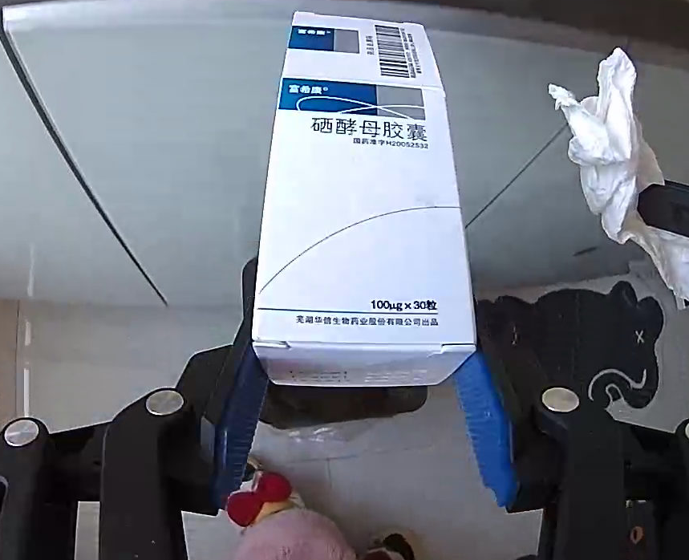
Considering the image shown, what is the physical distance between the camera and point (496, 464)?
0.254ft

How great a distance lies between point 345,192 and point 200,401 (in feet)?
0.18

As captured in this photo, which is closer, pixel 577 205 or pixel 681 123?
pixel 681 123

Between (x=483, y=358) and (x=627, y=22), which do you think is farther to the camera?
(x=627, y=22)

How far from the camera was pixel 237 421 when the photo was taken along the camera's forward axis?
0.275ft

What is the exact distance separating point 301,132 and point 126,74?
0.19 metres

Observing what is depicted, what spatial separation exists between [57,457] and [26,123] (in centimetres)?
29.4

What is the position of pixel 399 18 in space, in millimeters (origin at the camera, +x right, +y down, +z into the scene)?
(24, -115, 196)

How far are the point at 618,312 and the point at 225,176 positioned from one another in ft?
3.27

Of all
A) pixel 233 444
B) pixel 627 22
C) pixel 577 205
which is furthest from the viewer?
pixel 577 205

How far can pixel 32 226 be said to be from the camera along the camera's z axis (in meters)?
0.45

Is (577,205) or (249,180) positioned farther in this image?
(577,205)

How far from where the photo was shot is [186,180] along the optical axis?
0.38 metres

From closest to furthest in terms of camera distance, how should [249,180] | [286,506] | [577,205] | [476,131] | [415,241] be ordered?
[415,241], [476,131], [249,180], [577,205], [286,506]

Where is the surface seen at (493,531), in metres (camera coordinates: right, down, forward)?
(0.282, 0.512, 0.860)

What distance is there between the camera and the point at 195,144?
32.6cm

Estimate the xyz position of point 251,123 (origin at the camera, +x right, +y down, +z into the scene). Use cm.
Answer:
(-6.1, -10.1, 30.6)

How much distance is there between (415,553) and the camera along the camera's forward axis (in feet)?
2.72

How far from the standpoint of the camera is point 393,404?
559 mm

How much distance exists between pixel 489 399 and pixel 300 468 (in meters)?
0.83

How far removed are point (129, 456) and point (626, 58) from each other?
194mm

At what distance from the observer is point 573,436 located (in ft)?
0.23

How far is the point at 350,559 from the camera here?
65.3 centimetres
